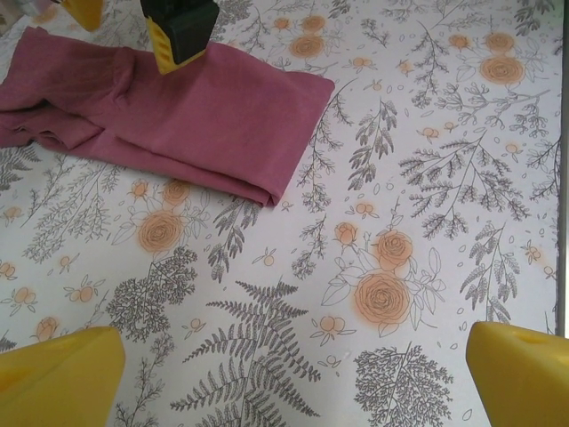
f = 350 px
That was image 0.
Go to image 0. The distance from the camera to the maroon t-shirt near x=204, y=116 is 0.353 meters.
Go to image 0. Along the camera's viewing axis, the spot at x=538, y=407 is 0.069 meters out.
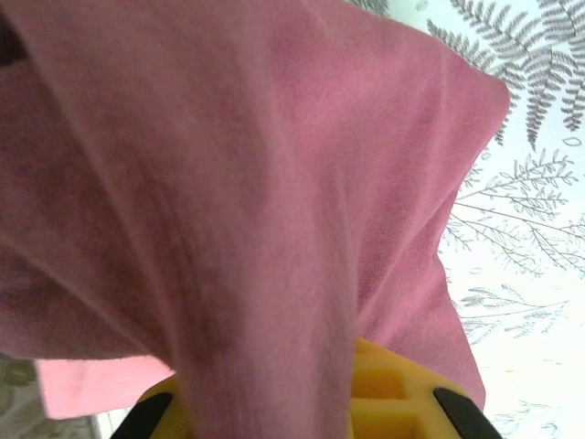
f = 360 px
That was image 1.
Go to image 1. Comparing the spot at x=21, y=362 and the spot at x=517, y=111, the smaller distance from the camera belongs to the spot at x=517, y=111.
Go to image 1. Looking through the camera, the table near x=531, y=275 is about 0.209 meters away.
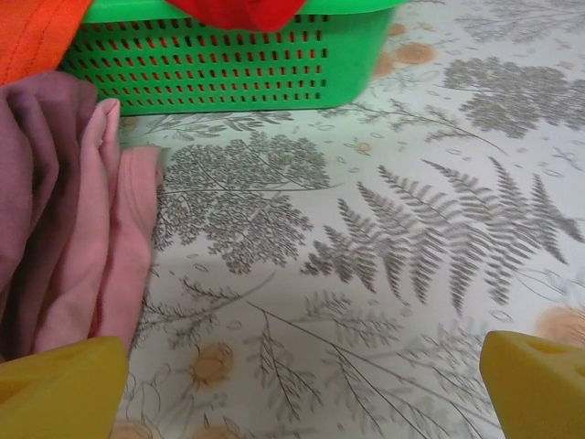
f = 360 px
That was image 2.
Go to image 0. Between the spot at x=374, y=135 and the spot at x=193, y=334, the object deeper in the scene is the spot at x=374, y=135.
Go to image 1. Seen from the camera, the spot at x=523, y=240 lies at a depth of 0.208 meters.
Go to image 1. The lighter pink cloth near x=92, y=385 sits 0.222 meters from the camera.
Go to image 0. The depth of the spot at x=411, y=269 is 0.259 meters.
